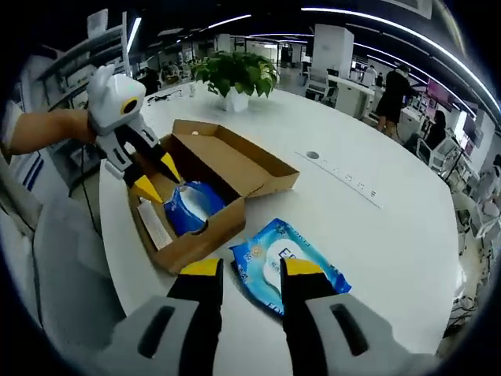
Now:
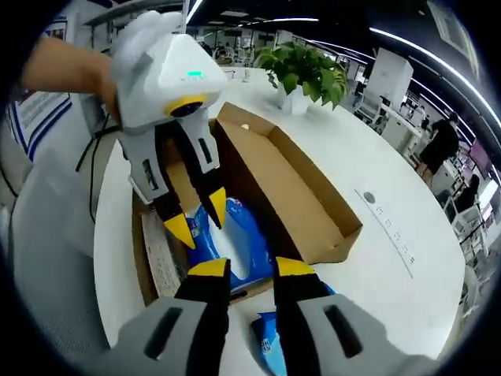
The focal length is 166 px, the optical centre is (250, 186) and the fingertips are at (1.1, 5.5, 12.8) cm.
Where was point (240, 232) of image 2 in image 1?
[203, 198]
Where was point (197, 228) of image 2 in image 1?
[175, 204]
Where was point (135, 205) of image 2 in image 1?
[130, 200]
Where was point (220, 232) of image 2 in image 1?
[190, 199]
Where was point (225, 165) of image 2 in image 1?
[186, 162]
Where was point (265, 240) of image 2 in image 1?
[221, 198]
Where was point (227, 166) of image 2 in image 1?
[187, 163]
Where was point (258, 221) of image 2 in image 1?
[214, 188]
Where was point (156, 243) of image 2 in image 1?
[151, 220]
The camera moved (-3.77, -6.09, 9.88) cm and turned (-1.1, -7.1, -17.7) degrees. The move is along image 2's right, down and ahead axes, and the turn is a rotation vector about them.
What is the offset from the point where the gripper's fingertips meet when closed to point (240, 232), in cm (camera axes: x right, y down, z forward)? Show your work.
In image 1: (203, 198)
Lens distortion: small
With the camera's turn undone = (203, 198) rotated by (1.1, 7.1, 17.7) degrees = (223, 183)
Shift in y = 183 - 232 = -49 px
Pixels from centre = 183 - 186 = -3 px
Depth = (focal length * move down - pixels from centre * move ahead) / shift = (166 * (-6.09) - (-3) * 9.88) / (-49) = (-1010.94 - (-29.64)) / (-49) = -981.3 / (-49) = 20.0 cm
Right of the camera: about -1.3 cm
Down from the camera: about 5.8 cm
Offset = (right, down, depth) - fingertips = (-1.3, 5.8, 20.0) - (1.1, 5.5, 12.8) = (-2.4, 0.3, 7.2) cm
Would the fingertips close on that exact spot? no
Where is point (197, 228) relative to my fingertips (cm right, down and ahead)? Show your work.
In image 1: (175, 204)
Lens distortion: too large to triangulate
Depth: about 18.7 cm
Right of the camera: about -6.4 cm
Down from the camera: about 5.1 cm
Offset = (right, down, depth) - fingertips = (-6.4, 5.1, 18.7) - (1.1, 5.5, 12.8) = (-7.5, -0.4, 5.9) cm
Would the fingertips close on that exact spot? no
